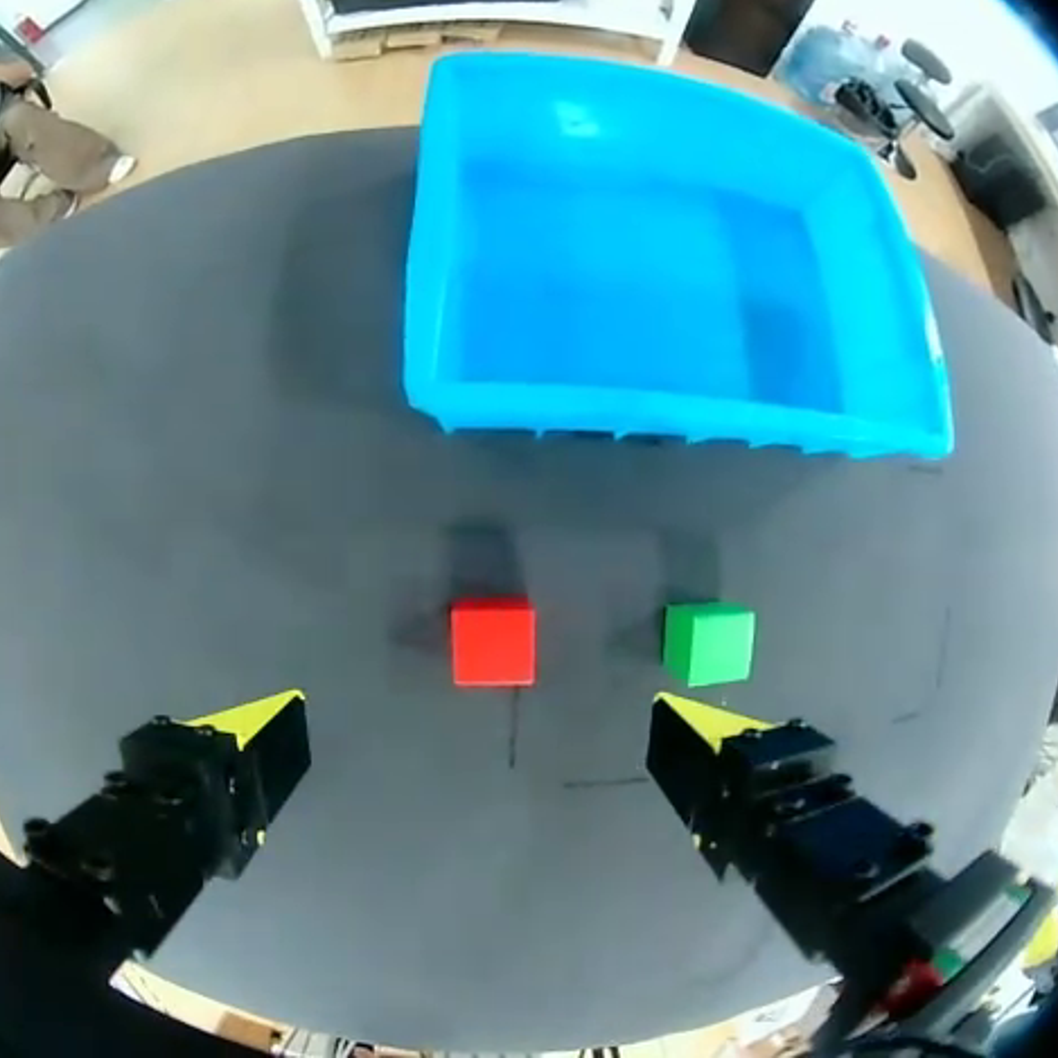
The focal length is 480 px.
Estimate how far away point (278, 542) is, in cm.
19.6
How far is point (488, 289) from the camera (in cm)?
19.1
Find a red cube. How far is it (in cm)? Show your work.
Location: (495, 639)
Edge pixels: (491, 598), (491, 686)
Span in pixels = 686 - 598 = 88 px
Real span ≈ 3.3 cm
Distance from the camera = focal length · real span / span in pixels = 480 · 3.3 / 88 = 18.0 cm
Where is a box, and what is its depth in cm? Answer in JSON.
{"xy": [659, 407], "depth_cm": 12.6}
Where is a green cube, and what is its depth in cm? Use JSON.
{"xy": [709, 644], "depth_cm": 16.8}
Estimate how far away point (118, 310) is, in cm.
19.4
